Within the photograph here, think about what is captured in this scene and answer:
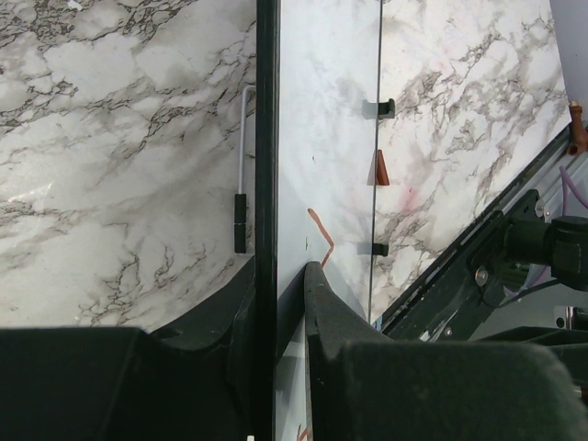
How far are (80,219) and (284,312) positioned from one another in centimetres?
22.1

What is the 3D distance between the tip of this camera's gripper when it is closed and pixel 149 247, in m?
0.182

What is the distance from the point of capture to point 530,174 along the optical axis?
0.585 m

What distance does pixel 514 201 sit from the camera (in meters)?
0.564

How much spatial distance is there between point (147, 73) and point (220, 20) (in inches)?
3.13

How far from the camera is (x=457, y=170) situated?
0.485 meters

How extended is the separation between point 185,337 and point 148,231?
24.0 centimetres

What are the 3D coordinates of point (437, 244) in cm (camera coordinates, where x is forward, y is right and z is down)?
(47.7, 18.8, 2.7)

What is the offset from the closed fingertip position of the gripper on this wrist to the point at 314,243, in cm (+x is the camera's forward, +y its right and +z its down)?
(0.2, 1.4, -1.1)

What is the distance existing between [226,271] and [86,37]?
21.0 cm

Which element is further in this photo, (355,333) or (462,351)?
(355,333)

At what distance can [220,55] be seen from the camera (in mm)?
306

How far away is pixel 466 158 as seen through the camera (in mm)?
492

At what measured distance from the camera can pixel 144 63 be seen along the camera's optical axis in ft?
0.908

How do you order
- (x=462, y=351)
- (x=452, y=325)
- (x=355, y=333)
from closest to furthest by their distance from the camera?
1. (x=462, y=351)
2. (x=355, y=333)
3. (x=452, y=325)

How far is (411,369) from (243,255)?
1.009ft

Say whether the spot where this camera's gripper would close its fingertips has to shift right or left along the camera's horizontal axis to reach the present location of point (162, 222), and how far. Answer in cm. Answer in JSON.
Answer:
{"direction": "left", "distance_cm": 10.4}

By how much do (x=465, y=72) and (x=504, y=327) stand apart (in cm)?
40.1

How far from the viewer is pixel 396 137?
42.0cm

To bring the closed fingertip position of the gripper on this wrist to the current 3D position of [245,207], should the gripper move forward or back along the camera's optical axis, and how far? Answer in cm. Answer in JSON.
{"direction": "forward", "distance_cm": 17.3}

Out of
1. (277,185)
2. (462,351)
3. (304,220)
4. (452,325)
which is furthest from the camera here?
(452,325)

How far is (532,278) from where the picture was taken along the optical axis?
0.611 m

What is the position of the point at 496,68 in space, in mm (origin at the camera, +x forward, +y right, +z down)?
(510, 287, -224)

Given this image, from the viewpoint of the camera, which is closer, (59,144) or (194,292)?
(59,144)

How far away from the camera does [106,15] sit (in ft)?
0.855

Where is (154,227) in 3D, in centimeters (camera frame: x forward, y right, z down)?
(29.2, -11.5, 0.2)
